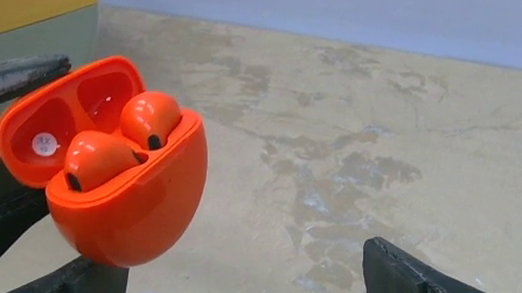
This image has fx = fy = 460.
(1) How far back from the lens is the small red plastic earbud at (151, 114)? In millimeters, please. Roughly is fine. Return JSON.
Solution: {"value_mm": 118}
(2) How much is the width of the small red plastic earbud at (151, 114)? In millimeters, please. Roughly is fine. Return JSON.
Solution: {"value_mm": 14}
